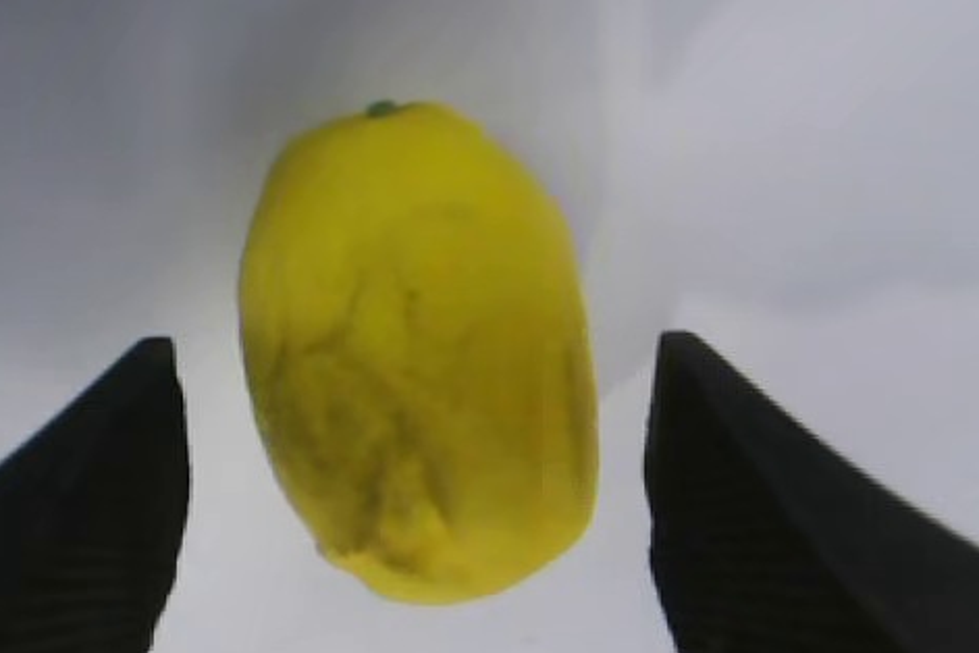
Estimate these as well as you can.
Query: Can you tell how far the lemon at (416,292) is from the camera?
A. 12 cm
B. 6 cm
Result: A
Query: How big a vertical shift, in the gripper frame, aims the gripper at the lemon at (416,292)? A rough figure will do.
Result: 1 cm up.
